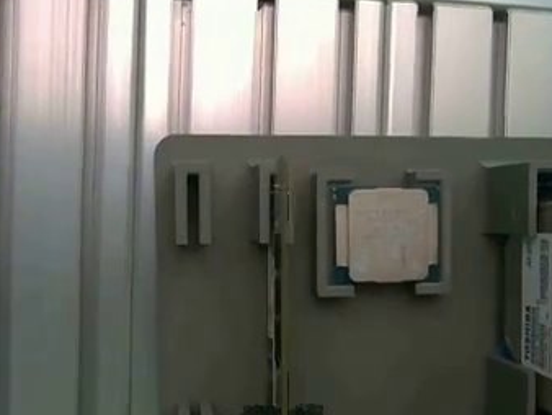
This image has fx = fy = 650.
**Question:** Tell me the distance from the camera to the spot at pixel (400, 317). (in metres) Leave out the unit.
**Answer:** 0.312

**Question:** Length of the straight line joining the ram at (278, 303) and the spot at pixel (400, 317), in metres? Leave out the unit.
**Answer:** 0.061

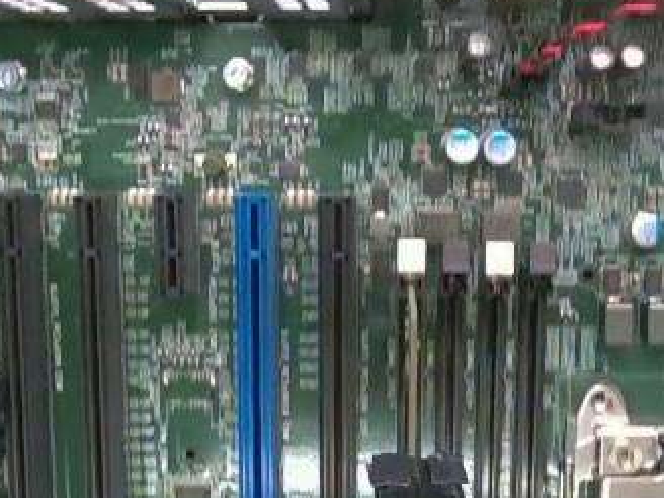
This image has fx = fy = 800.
**Question:** Tell me the distance from the camera to the spot at pixel (304, 264). (in metres) Leave out the unit.
**Answer:** 0.205

**Question:** Length of the straight line joining the motherboard at (341, 148) and the spot at pixel (567, 379), in metres? Leave out the unit.
**Answer:** 0.083

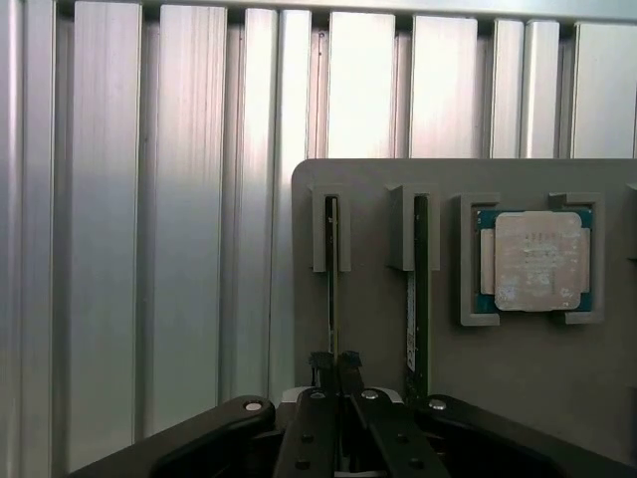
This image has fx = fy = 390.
**Question:** Tell me the distance from the camera to the spot at pixel (404, 456). (in metres) Leave out the unit.
**Answer:** 0.077

**Question:** Length of the straight line joining the spot at pixel (454, 36) and the table at (179, 199), in metres? Leave out the unit.
**Answer:** 0.154

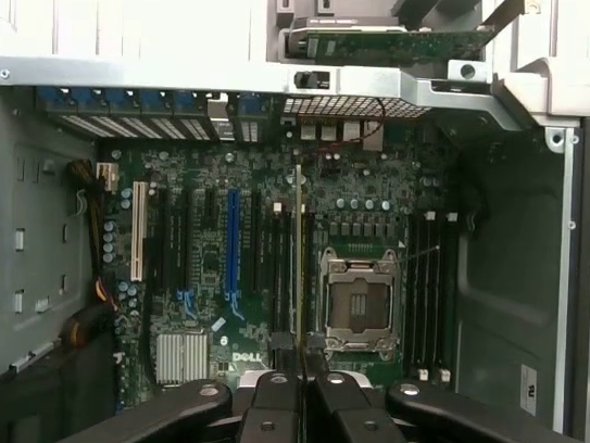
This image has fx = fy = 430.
**Question:** Tell me the distance from the camera to the processor socket at (360, 302). (in metres) Leave out the unit.
**Answer:** 0.393

**Question:** Length of the straight line joining the motherboard at (204, 275) and the processor socket at (360, 302), in metres? Leave out the unit.
**Answer:** 0.143

